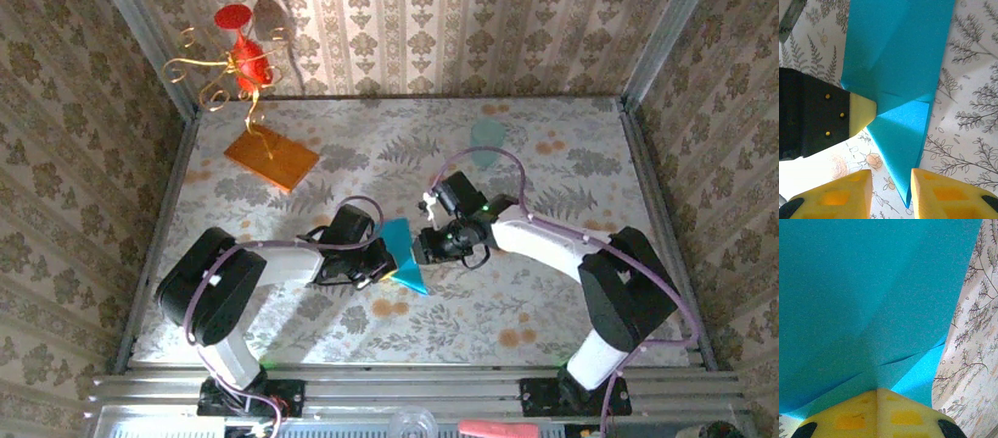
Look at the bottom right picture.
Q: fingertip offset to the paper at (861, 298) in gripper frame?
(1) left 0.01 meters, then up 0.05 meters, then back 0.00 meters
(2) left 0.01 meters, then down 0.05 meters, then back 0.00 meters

(1) left 0.01 meters, then up 0.05 meters, then back 0.00 meters

